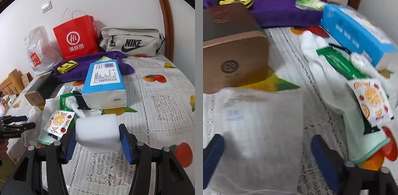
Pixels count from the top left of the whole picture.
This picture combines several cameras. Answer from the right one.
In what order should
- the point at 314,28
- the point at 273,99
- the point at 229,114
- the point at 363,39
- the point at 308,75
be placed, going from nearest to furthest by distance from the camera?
the point at 229,114 → the point at 273,99 → the point at 308,75 → the point at 363,39 → the point at 314,28

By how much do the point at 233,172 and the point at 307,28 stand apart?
0.273 metres

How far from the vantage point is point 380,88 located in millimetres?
172

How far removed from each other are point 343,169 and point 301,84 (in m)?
0.114

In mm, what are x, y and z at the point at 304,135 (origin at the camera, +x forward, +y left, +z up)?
(130, -5, -37)

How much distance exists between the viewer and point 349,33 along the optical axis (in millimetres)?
218

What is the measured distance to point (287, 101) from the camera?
0.481 ft

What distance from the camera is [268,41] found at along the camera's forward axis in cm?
11.7

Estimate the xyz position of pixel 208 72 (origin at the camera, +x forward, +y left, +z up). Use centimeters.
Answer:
(10.6, 8.6, 2.5)

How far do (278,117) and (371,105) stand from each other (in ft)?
0.363

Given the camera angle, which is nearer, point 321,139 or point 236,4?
point 321,139

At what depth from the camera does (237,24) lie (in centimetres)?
11.1

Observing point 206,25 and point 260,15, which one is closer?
point 206,25

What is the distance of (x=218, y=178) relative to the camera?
0.281ft

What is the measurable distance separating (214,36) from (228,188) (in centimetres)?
13.7

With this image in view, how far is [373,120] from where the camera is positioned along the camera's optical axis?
14.0cm

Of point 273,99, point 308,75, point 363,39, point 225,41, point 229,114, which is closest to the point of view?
point 225,41

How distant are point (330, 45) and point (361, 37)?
0.200 feet

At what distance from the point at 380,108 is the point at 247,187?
168 mm

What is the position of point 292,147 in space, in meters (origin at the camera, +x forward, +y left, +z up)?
(0.121, 0.006, -0.046)

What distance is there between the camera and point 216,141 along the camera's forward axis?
8.1 centimetres

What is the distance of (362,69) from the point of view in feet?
0.568

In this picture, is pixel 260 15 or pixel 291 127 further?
pixel 260 15
